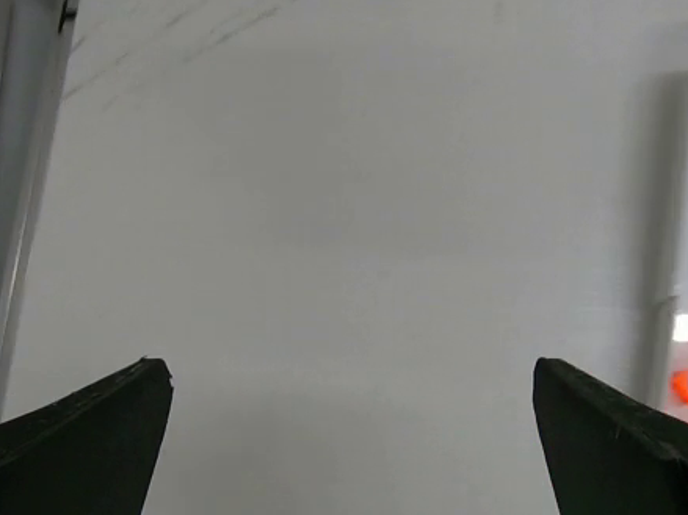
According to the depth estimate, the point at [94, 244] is 16.1 inches from the camera.
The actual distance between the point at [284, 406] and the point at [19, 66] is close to 14.5 inches.
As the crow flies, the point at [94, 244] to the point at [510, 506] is 11.9 inches.
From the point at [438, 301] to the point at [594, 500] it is 9.5 inches.
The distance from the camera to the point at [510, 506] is 12.3 inches.
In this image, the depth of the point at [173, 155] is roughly 16.1 inches.
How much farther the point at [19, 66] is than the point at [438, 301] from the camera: 6.8 inches.
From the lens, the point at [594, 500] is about 4.1 inches away.
